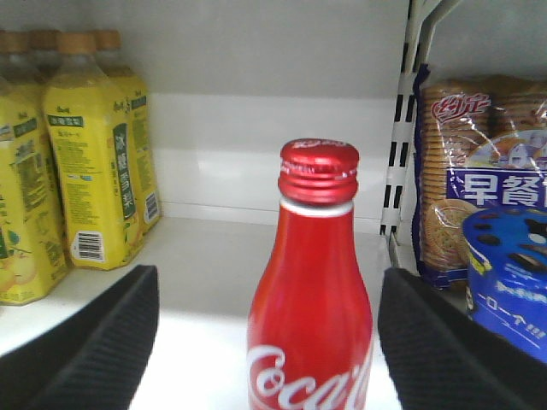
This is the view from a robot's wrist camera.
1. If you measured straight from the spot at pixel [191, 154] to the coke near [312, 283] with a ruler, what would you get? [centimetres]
Close to 35.9 cm.
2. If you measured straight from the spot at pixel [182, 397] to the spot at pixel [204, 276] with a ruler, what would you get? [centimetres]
Close to 13.8 cm.
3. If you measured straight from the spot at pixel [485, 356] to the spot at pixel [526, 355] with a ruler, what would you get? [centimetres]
Close to 0.8 cm.
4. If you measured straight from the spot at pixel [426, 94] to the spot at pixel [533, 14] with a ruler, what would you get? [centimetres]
Close to 11.6 cm.
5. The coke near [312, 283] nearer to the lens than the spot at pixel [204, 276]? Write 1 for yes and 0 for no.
1
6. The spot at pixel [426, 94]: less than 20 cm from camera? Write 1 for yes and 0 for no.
0
